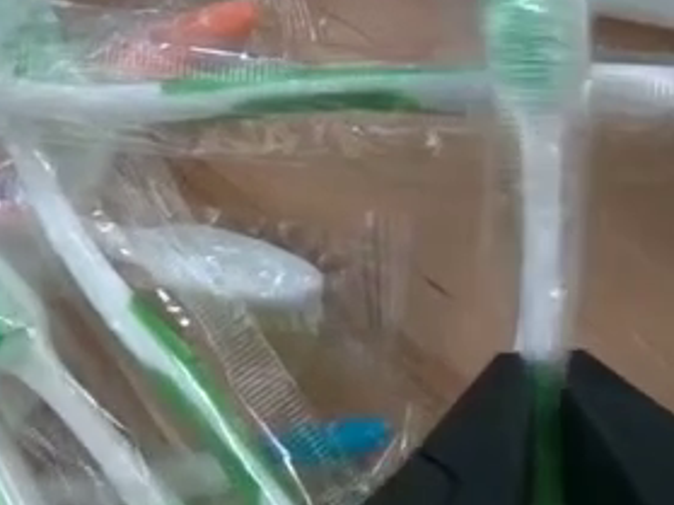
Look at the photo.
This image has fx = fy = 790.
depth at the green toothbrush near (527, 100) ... 11.6cm
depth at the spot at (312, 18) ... 14.2cm
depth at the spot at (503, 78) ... 11.8cm
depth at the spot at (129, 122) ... 14.3cm
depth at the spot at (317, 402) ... 14.0cm
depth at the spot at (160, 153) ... 14.7cm
